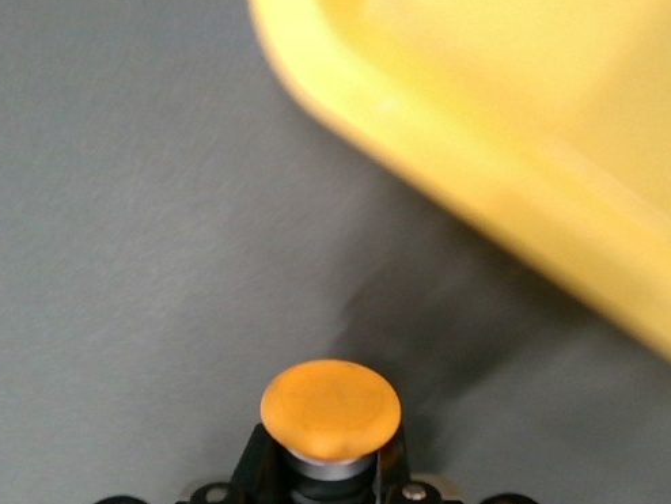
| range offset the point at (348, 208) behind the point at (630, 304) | 23 mm |
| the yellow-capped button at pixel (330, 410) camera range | 134 mm |
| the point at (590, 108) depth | 150 mm |
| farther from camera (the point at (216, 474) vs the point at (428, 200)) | the point at (216, 474) |
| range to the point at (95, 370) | 190 mm |
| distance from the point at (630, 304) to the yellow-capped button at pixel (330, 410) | 88 mm |
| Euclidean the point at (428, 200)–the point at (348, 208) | 25 mm |
